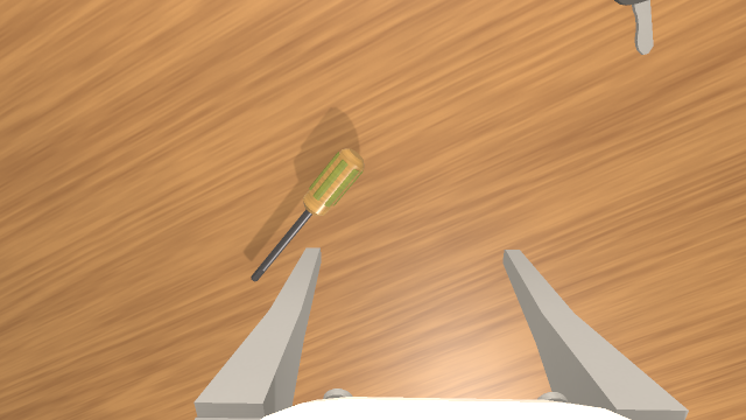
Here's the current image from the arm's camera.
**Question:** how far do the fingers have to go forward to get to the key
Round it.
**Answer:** 11 cm

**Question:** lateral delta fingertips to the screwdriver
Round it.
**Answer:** Left: 4 cm

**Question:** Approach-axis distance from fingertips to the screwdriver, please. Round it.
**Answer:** 9 cm

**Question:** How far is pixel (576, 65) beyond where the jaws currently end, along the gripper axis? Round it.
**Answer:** 11 cm

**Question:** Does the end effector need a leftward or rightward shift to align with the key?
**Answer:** Right

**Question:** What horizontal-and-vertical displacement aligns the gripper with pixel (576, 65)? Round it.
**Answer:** Right: 9 cm / up: 5 cm

